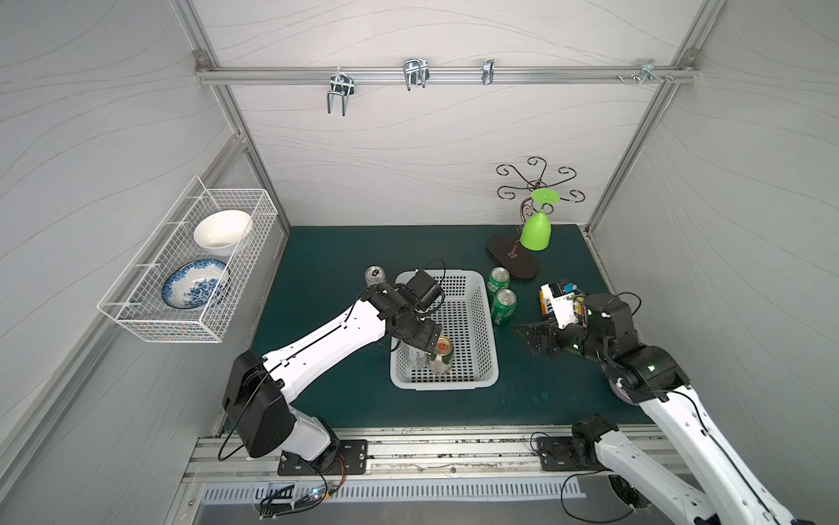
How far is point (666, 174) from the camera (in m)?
0.91
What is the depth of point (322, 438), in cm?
61.2
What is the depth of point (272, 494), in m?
0.73
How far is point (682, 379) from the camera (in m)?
0.48
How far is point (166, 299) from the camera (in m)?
0.61
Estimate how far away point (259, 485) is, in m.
0.71
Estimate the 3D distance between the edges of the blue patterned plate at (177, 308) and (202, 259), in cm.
10.4
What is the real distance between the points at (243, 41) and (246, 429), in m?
0.88
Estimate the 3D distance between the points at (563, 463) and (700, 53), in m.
1.05
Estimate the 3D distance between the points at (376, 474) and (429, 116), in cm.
93.9
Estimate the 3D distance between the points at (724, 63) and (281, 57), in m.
1.06
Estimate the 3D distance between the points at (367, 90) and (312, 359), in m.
0.75
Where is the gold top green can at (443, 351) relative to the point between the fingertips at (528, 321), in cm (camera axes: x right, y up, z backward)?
-19.0, -9.0, -7.9
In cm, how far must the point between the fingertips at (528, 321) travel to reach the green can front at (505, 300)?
18.3
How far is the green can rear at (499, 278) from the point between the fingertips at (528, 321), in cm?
24.8
